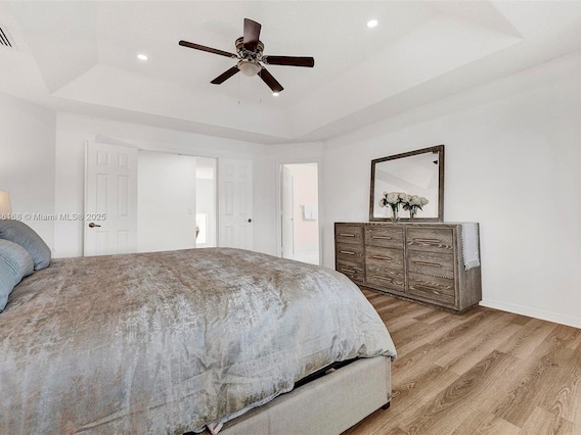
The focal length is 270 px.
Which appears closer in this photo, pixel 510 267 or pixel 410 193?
pixel 510 267

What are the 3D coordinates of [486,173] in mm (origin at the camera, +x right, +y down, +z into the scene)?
(2121, -481, 2845)

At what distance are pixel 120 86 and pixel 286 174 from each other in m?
3.08

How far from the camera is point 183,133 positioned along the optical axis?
440 centimetres

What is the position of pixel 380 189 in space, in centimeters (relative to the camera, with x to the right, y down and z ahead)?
(131, -41, 391)

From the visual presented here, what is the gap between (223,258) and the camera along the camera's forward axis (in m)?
1.90

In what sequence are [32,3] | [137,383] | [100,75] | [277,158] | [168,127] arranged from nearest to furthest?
[137,383] → [32,3] → [100,75] → [168,127] → [277,158]

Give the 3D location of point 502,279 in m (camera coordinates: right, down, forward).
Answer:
(2.21, 0.64, 2.73)

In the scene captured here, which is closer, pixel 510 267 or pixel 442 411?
pixel 442 411

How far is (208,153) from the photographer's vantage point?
4.63m

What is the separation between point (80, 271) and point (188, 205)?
4.50 m

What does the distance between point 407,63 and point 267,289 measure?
9.31ft

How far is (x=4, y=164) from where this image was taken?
301cm

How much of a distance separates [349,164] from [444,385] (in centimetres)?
345

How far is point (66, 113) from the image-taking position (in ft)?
12.0

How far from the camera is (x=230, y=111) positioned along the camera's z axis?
13.7ft

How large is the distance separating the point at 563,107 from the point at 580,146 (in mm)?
391

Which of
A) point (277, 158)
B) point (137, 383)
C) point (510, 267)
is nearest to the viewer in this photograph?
point (137, 383)

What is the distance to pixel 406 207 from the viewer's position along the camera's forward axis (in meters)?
3.46

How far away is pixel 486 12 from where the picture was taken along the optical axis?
2012mm

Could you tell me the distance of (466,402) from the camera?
1.39 meters

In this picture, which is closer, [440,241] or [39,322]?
[39,322]

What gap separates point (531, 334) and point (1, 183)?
17.1ft
